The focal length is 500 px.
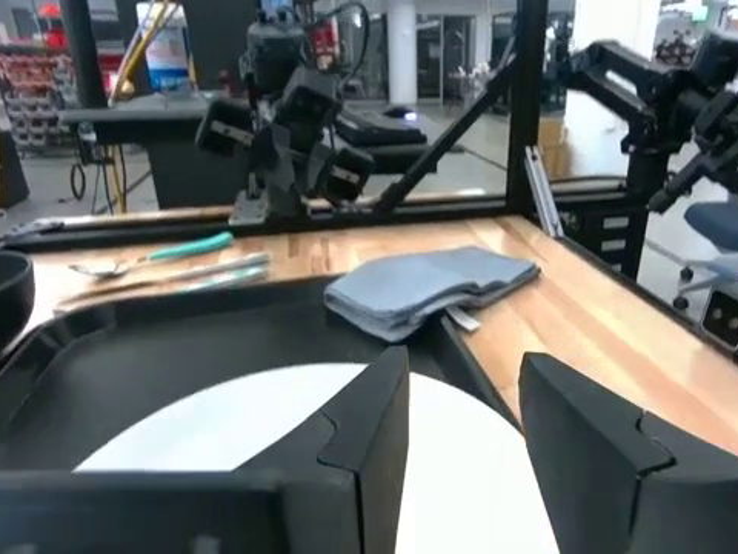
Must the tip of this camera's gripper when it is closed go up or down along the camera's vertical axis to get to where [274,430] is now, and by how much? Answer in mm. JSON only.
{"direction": "down", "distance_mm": 81}

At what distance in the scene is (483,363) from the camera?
1.339 feet

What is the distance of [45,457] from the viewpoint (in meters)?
0.353

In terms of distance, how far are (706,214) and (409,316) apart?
2001mm

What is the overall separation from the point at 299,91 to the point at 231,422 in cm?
35.4

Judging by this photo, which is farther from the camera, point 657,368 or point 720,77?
point 720,77

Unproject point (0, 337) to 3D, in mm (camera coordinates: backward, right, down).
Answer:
(-432, -297, 49)

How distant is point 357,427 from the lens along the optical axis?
69mm

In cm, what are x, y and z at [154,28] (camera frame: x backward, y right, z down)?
(-117.9, -48.2, -56.3)

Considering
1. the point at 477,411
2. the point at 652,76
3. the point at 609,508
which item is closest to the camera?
the point at 609,508

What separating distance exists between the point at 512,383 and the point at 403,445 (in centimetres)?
31.1

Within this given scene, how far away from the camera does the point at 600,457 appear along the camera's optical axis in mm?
65

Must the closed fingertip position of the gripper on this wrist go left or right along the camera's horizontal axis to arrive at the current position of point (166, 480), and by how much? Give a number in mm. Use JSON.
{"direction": "left", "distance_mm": 35}

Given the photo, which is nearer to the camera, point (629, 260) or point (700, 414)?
point (700, 414)

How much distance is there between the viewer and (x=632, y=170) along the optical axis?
776mm

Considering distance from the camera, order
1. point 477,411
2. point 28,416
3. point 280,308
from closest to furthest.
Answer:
point 477,411 → point 28,416 → point 280,308

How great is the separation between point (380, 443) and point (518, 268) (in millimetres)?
507

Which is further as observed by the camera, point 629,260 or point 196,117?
point 196,117

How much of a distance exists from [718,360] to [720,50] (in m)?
0.483

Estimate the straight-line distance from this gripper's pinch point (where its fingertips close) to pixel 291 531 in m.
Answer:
0.076

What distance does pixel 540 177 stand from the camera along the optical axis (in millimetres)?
717

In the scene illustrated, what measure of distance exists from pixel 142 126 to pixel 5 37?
4.956 meters

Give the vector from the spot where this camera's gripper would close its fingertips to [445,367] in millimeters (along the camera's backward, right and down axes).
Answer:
(-310, 44, 56)

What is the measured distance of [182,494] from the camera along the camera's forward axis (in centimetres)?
3.6

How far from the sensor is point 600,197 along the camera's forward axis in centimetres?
76.1

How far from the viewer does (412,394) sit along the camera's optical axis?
0.340 m

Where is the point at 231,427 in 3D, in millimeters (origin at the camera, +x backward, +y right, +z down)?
(-337, -90, 99)
